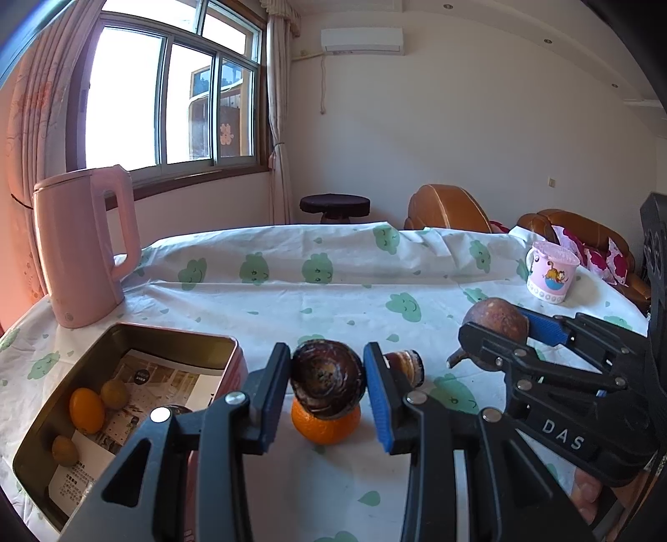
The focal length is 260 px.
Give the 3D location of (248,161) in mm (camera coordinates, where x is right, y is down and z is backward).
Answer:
(-664, -1057, -1934)

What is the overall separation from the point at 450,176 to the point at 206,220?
2.155 metres

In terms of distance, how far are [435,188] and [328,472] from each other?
1.533m

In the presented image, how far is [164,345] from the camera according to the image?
0.643 ft

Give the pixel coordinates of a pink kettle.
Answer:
(84, 246)

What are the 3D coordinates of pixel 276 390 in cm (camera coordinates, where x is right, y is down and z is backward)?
(-1.8, 3.9, -8.8)

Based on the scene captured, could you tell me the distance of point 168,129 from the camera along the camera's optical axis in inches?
42.12

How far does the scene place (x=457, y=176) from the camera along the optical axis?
206.6 cm

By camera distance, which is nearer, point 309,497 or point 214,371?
point 309,497

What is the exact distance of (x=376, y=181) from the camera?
2288 millimetres

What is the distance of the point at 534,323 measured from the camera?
130 mm

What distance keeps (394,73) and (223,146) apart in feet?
5.668

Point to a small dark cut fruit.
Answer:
[404,367]

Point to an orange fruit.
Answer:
(86, 409)

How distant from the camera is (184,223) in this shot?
1291 millimetres

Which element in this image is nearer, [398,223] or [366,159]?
[366,159]

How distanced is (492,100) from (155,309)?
9.604 ft

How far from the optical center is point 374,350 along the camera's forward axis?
4.36 inches

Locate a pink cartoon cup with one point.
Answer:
(550, 271)

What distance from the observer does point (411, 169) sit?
216.0cm

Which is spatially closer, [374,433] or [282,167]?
[374,433]

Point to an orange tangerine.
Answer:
[325, 425]

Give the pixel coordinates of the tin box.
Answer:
(125, 334)
